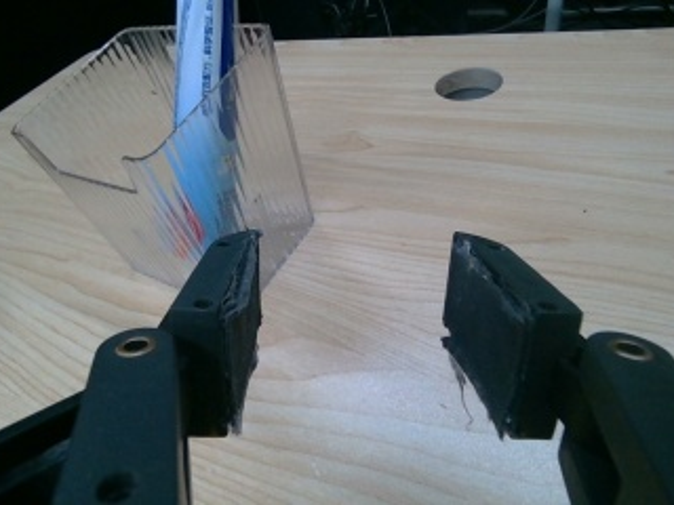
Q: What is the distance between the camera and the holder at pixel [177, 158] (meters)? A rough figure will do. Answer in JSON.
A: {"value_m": 0.18}
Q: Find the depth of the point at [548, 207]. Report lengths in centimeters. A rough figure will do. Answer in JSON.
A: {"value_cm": 25}
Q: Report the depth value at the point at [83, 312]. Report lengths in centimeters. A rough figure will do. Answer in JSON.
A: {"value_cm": 27}
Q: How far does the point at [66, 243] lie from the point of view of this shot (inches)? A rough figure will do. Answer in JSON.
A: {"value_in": 13}
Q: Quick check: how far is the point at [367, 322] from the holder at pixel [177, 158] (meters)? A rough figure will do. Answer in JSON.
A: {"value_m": 0.11}
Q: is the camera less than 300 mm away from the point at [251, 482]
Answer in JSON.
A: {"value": true}
